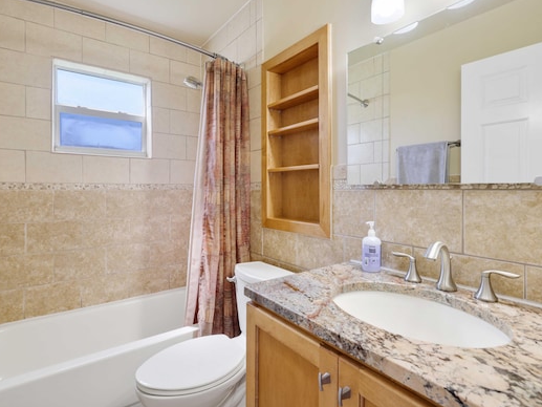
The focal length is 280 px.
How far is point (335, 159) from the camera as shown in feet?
4.59

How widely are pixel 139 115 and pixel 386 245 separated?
6.70 feet

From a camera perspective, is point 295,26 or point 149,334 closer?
point 295,26

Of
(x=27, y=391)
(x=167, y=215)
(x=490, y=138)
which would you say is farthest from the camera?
(x=167, y=215)

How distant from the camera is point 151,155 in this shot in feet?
7.22

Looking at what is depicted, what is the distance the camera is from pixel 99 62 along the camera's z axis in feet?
6.44

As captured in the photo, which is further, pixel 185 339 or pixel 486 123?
pixel 185 339

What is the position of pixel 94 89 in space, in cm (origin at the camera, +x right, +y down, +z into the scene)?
(-133, -86, 204)

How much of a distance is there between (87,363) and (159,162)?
4.74 feet

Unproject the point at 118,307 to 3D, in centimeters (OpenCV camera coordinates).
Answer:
(-112, 76, 204)

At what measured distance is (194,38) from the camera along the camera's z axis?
7.73 feet

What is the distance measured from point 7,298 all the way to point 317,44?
2.37 m

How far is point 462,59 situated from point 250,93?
1326 mm

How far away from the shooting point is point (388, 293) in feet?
3.29

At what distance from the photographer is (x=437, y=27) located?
3.32ft

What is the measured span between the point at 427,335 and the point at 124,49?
2.51 m

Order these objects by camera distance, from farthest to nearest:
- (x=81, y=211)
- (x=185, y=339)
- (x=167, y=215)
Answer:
(x=167, y=215), (x=81, y=211), (x=185, y=339)

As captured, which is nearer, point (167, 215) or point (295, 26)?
point (295, 26)

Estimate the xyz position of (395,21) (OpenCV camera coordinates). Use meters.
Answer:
(0.50, -0.73, 1.13)

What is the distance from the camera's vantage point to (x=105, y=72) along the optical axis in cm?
203

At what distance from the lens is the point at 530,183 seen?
83 cm

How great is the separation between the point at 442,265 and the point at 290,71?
1376 millimetres

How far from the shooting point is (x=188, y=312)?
1.87m
